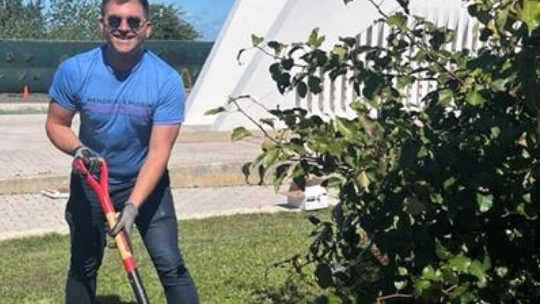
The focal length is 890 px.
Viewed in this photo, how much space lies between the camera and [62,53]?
31871 millimetres

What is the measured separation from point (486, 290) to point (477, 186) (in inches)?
11.9

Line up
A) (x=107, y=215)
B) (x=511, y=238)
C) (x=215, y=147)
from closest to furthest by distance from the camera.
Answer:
(x=511, y=238) → (x=107, y=215) → (x=215, y=147)

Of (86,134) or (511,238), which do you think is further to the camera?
(86,134)

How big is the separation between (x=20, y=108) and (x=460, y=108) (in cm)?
2533

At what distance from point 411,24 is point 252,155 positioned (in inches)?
485

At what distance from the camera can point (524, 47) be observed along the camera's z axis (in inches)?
78.3

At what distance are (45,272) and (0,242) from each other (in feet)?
5.21

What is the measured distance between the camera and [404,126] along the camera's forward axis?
8.56 feet

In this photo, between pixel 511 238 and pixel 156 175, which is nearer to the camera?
pixel 511 238

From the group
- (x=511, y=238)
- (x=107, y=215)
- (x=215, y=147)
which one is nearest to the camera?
(x=511, y=238)

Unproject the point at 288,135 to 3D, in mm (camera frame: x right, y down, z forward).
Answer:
(68, -59, 3222)

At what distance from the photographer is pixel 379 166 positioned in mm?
2577

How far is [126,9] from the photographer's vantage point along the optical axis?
383 centimetres

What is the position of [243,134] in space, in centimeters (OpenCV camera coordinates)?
(-8, -5, 283)

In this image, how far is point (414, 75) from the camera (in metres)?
3.01

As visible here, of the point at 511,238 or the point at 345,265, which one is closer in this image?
the point at 511,238

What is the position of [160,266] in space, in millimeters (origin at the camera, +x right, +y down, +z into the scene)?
(-489, 513, 4022)

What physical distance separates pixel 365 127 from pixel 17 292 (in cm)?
399

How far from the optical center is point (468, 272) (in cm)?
229

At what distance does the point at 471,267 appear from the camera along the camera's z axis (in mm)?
2281

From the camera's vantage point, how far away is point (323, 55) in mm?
2988

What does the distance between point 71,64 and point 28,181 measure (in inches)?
315
